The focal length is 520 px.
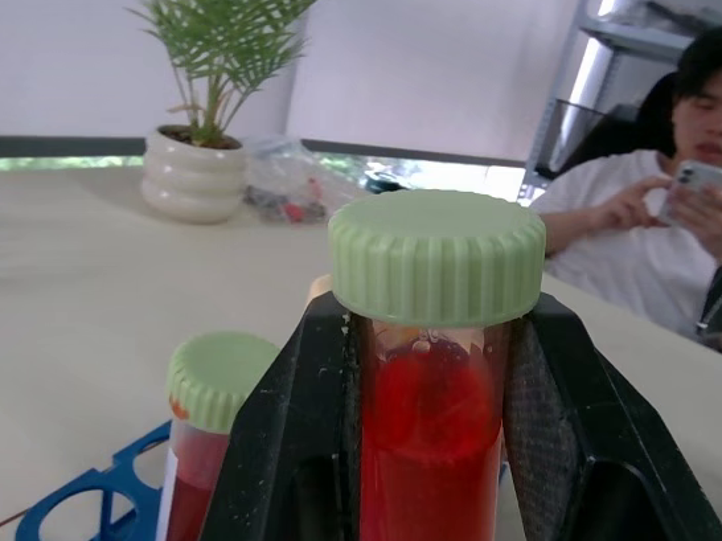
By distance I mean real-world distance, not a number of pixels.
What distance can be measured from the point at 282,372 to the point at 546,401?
0.035m

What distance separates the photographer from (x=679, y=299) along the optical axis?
83.7 centimetres

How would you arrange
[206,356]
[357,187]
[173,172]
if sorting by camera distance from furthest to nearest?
1. [357,187]
2. [173,172]
3. [206,356]

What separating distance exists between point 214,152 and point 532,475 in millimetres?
477

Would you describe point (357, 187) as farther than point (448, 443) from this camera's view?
Yes

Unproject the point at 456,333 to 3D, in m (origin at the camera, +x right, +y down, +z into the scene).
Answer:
(0.014, 0.009, 0.075)

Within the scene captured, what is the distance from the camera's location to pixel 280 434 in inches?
2.41

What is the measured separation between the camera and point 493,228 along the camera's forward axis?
74 mm

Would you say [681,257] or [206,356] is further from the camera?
[681,257]

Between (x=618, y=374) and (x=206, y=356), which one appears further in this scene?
(x=206, y=356)

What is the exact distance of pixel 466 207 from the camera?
85 millimetres

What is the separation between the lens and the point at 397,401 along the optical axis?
82 mm

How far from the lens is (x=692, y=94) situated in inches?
32.79

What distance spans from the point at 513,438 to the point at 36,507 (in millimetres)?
171

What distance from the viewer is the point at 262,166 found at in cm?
66.1

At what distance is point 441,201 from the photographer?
8.8cm

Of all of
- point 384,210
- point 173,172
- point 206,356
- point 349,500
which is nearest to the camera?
point 349,500

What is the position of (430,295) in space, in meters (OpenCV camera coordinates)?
(0.009, 0.003, 0.070)

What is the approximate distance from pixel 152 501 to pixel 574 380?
0.170 m

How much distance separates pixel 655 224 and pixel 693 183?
12.9 cm

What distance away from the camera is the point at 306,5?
474 millimetres

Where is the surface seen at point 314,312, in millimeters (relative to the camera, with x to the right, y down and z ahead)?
(-7, 6, 78)
